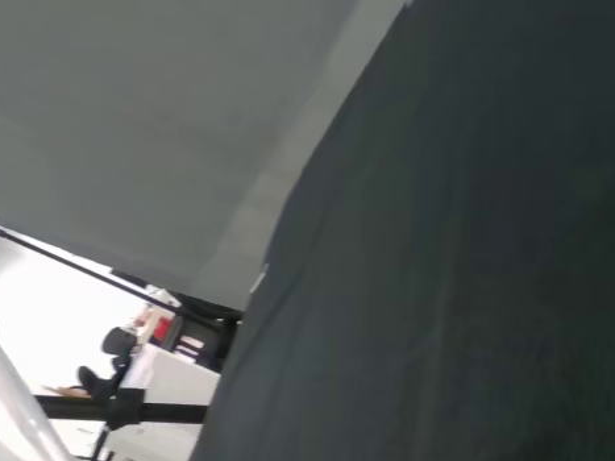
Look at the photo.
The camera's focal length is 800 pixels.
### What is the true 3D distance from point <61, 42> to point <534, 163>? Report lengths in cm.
The distance is about 161.3 centimetres.

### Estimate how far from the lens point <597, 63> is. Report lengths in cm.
Depth: 27.5 centimetres.

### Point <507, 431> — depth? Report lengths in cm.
Roughly 21.5 centimetres.

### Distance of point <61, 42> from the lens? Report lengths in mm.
About 1732 millimetres.

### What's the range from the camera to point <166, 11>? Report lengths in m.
The camera is 1.695 metres from point <166, 11>.

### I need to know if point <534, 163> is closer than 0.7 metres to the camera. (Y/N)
Y.

